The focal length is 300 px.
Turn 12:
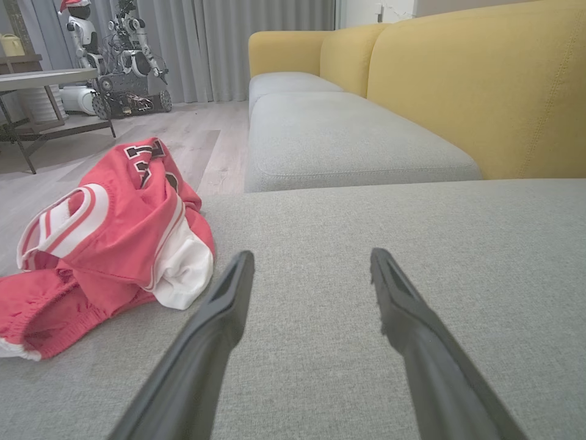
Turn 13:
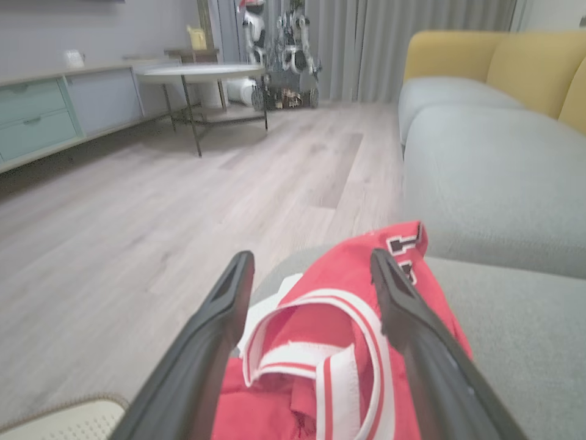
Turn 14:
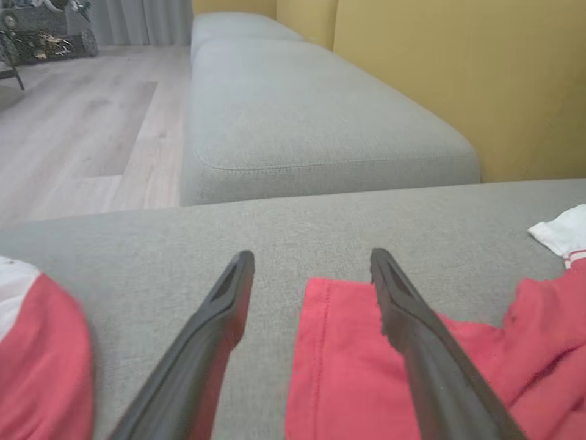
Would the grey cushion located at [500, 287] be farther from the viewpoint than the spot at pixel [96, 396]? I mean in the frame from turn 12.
yes
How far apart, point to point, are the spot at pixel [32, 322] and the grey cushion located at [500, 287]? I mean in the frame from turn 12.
As the crow flies, the spot at pixel [32, 322] to the grey cushion located at [500, 287] is 15.3in.
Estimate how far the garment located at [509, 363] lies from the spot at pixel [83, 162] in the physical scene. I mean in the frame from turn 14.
The garment located at [509, 363] lies at a distance from the spot at pixel [83, 162] of about 53.0in.
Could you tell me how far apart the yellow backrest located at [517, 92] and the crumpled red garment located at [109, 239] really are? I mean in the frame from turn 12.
Measured point to point, the yellow backrest located at [517, 92] and the crumpled red garment located at [109, 239] are 31.7in apart.
